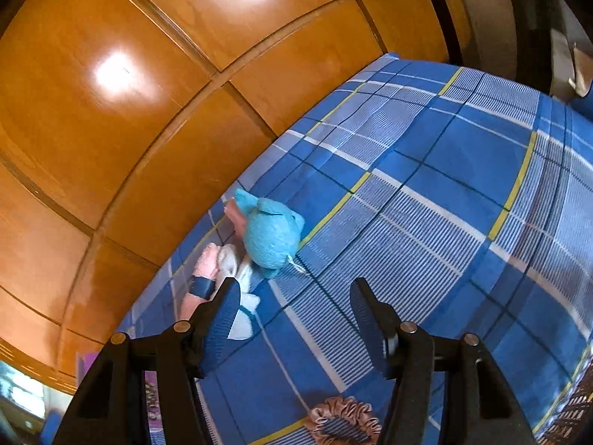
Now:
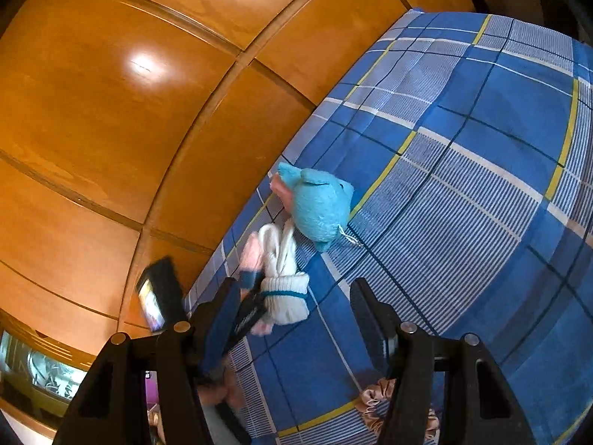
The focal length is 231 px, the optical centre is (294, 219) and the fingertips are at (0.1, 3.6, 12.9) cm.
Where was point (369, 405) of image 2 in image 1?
[318, 423]
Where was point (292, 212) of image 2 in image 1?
[244, 238]
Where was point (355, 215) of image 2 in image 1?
[303, 246]
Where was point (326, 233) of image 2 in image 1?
[275, 260]
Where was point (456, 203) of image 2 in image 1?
[401, 241]
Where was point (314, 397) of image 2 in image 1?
[261, 416]
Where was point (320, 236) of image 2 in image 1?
[269, 263]
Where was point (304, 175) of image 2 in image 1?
[261, 204]
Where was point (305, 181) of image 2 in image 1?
[261, 210]
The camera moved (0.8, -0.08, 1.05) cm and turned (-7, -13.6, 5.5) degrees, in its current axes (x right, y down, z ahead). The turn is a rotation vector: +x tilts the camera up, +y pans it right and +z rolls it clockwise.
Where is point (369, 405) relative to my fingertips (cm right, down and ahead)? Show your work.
In image 1: (318, 423)
Lens distortion: too large to triangulate
Estimated depth ~ 12.4 cm
Right of the camera ~ 5.6 cm
Down from the camera ~ 13.9 cm
From the fingertips = (right, down, depth) - fingertips = (5.6, 13.9, 12.4) - (0.1, 3.6, 12.9) = (5.5, 10.3, -0.5) cm
Would closing now pinch that exact spot? no
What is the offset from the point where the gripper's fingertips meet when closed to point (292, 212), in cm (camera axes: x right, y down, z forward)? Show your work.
In image 1: (244, 238)
Lens distortion: small
Corrected for the turn = (244, 238) rotated by (7, 13.6, -5.5) degrees = (300, 212)
Shift in x = 300 - 292 = 8 px, too small to triangulate
Estimated depth ~ 22.8 cm
Right of the camera = (x - centre x) * depth / focal length = (292 - 294) * 22.8 / 231 = -0.2 cm
Down from the camera = (y - centre y) * depth / focal length = (212 - 219) * 22.8 / 231 = -0.7 cm
From the fingertips = (right, down, depth) - fingertips = (-0.2, -0.7, 22.8) - (0.1, 3.6, 12.9) = (-0.3, -4.3, 9.9) cm
Would closing now pinch that exact spot? no
